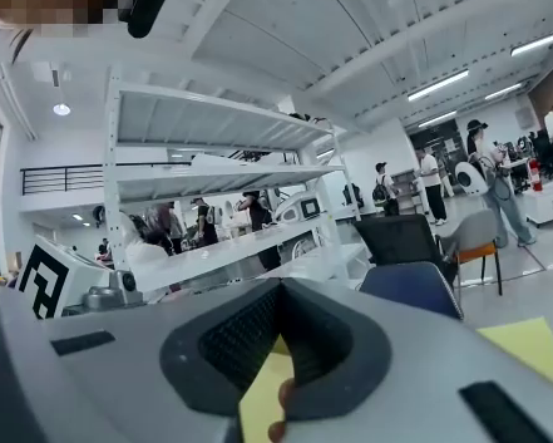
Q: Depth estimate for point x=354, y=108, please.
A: Approximately 3.481 m.
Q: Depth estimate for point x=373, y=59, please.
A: Approximately 1.717 m.
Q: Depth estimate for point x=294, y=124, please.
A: Approximately 1.490 m.
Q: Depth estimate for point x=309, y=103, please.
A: Approximately 2.705 m.
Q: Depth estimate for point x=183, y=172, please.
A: Approximately 0.772 m.
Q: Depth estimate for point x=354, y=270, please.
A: Approximately 2.102 m.
